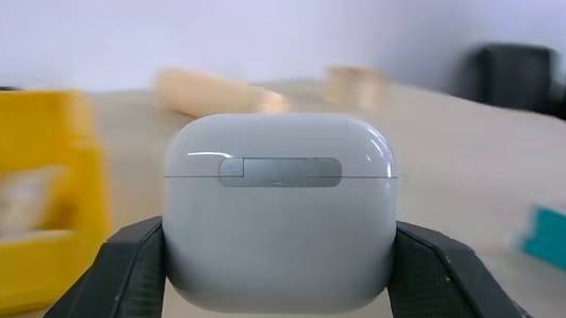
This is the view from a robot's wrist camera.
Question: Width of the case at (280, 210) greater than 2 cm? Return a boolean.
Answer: True

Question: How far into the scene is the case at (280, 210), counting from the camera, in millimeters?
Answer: 88 mm.

